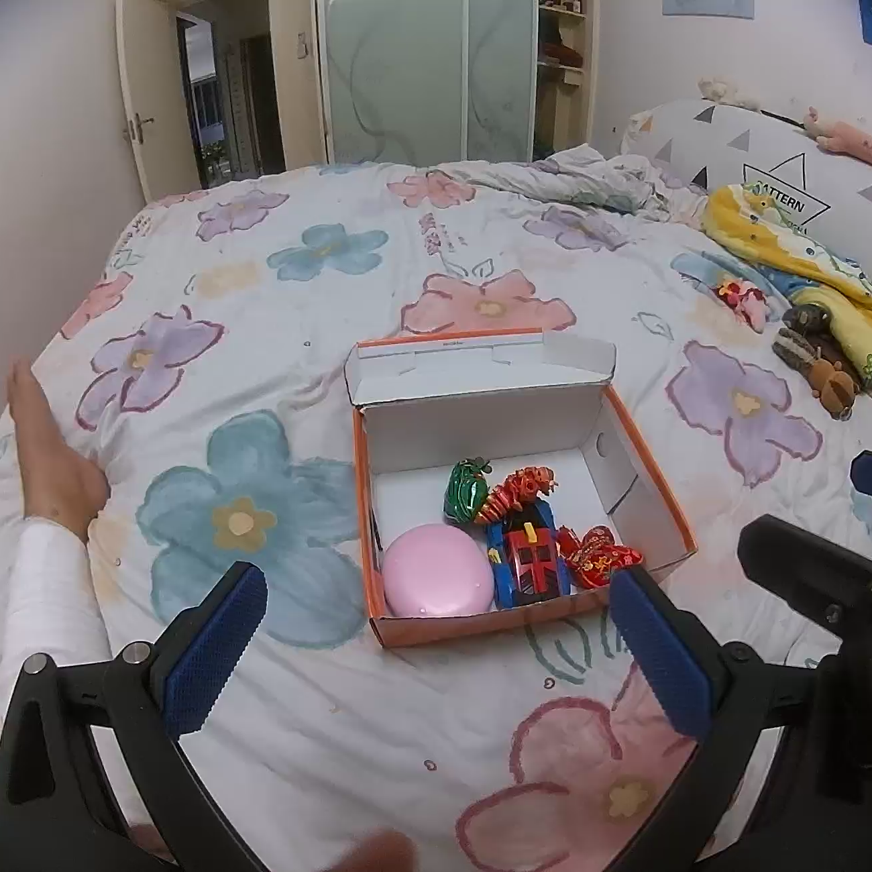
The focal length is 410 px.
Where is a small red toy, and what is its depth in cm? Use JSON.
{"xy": [506, 498], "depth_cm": 31.2}
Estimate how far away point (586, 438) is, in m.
0.39
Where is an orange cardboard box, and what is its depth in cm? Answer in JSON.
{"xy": [522, 398], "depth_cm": 33.8}
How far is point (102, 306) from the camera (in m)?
0.60
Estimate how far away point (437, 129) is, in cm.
177.8
